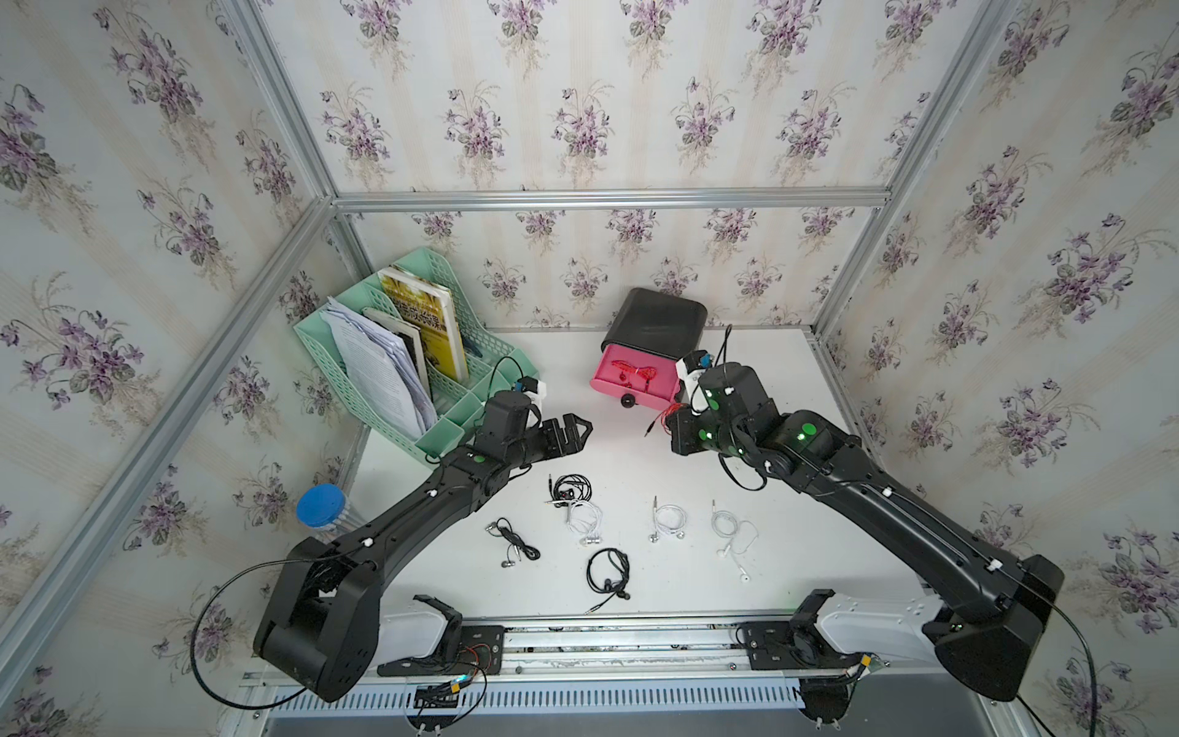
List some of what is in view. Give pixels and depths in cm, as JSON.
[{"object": "dark thin book", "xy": [408, 333], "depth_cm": 92.9}, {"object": "blue lidded shiny can", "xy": [317, 503], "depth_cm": 71.3}, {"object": "yellow book", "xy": [428, 306], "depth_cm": 93.3}, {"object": "green plastic file organizer", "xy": [492, 374], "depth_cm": 102.7}, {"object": "aluminium mounting rail", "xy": [581, 645], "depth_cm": 76.5}, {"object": "black earphones", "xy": [502, 527], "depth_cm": 88.2}]
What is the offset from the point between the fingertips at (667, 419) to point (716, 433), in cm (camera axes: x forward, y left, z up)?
-15.3, -4.1, -0.4
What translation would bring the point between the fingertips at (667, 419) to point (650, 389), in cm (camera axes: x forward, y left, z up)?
19.6, 0.2, 4.2
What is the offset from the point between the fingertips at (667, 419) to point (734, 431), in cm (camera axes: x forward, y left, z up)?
-22.1, -4.3, 0.9
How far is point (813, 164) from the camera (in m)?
0.94
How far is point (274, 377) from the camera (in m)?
0.80
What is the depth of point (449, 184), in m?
0.96
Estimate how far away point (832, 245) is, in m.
1.07
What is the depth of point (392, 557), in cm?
45.8
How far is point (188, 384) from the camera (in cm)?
61.7
